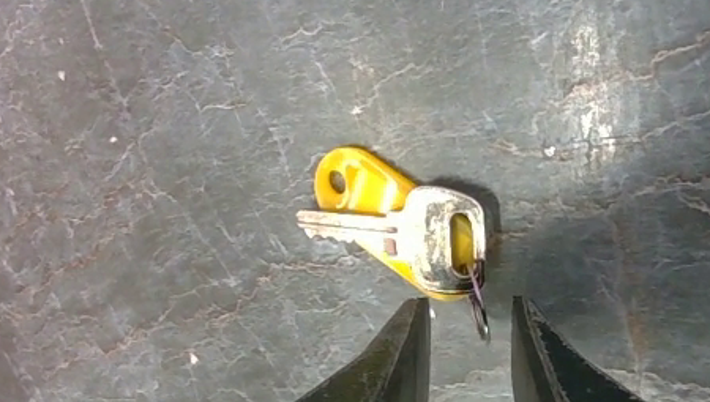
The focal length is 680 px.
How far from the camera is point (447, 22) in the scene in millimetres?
139

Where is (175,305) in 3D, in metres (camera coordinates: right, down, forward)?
(-0.056, 0.034, 0.228)

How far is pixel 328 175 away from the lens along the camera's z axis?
0.558 feet

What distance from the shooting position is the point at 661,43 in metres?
0.114

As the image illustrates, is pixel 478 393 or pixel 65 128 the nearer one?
pixel 478 393

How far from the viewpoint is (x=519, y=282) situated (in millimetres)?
146

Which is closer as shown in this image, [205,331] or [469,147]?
[469,147]

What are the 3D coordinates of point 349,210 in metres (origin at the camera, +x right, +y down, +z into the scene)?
(-0.001, 0.002, 0.168)

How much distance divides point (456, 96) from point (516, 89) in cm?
1.4

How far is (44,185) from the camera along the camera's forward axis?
252mm

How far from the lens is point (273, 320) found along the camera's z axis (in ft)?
0.661

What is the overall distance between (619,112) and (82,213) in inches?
7.29

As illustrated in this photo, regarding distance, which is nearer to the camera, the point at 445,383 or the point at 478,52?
the point at 478,52

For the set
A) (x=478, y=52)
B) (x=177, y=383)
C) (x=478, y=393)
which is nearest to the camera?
(x=478, y=52)

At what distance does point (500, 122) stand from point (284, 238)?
0.075 metres

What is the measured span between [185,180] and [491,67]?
0.343ft

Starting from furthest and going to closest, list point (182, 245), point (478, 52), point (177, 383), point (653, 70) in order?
1. point (177, 383)
2. point (182, 245)
3. point (478, 52)
4. point (653, 70)

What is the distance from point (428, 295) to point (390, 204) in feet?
0.078

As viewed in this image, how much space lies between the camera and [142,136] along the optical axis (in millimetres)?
212

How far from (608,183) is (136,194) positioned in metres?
0.149

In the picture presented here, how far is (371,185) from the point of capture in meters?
0.161

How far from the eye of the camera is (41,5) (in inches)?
8.73

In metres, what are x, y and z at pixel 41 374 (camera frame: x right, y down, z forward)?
(-0.127, 0.072, 0.303)
